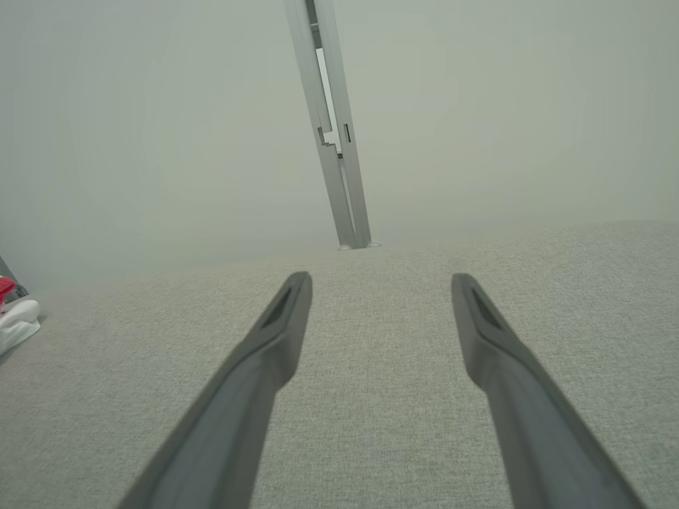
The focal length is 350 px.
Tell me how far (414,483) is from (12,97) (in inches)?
41.21

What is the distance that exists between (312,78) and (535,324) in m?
0.586

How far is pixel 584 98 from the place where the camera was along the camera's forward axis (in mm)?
592

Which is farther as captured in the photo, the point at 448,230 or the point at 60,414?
the point at 448,230

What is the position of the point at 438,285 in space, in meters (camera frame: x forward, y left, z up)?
(0.356, -0.103, -0.032)

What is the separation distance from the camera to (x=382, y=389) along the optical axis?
253mm

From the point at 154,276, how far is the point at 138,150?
0.388m

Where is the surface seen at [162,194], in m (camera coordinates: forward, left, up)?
(0.823, 0.400, 0.137)

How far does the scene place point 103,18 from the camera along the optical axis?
66.8 centimetres

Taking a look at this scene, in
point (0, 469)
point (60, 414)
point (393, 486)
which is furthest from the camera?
point (60, 414)

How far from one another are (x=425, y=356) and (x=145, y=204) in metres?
0.796

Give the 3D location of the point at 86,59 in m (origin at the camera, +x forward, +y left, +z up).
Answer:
(0.707, 0.499, 0.387)

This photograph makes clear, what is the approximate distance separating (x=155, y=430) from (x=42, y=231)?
0.933m

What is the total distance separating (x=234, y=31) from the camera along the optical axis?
2.115 ft

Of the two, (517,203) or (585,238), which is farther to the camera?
(517,203)

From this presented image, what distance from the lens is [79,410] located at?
0.990 ft

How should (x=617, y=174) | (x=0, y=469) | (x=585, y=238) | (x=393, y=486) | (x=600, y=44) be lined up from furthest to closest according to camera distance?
(x=617, y=174), (x=600, y=44), (x=585, y=238), (x=0, y=469), (x=393, y=486)

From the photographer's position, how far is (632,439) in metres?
0.186

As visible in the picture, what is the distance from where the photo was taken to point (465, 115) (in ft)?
2.108

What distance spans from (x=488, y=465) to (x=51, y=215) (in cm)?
109.1

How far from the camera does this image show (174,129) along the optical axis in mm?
748

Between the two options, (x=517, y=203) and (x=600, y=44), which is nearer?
(x=600, y=44)

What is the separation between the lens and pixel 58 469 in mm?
255
